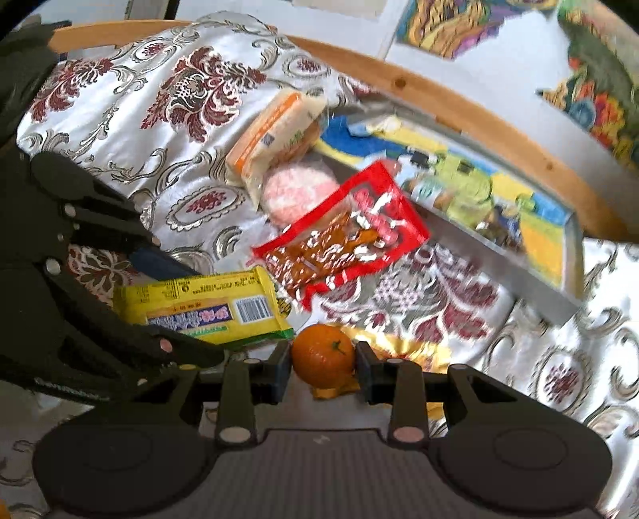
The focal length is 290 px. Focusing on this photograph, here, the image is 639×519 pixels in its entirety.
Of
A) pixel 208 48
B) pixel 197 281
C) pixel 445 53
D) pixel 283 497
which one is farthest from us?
pixel 445 53

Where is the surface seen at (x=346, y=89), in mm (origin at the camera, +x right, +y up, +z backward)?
(38, 302, -408)

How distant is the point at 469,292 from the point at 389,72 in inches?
16.54

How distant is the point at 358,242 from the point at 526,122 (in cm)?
42.5

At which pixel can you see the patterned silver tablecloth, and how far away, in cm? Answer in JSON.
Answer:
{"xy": [120, 120], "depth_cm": 28.3}

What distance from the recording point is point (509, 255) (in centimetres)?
22.1

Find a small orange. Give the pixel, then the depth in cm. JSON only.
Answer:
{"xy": [322, 355], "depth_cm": 14.0}

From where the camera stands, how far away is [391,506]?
0.04m

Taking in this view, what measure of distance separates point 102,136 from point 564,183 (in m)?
0.66

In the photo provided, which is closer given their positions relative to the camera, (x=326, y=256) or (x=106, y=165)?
(x=326, y=256)

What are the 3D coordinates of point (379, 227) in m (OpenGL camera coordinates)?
(0.047, 0.041, -0.243)

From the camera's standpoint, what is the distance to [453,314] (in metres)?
0.22

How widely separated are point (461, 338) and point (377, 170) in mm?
155

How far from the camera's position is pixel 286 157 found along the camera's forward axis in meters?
0.28

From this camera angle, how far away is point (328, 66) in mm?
399

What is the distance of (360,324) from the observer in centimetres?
22.3

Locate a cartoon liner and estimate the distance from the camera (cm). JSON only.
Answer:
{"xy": [542, 243], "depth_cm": 29.6}

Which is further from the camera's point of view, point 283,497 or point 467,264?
point 467,264

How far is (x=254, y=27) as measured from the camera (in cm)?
36.1

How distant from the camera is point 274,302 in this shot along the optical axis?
0.20 m
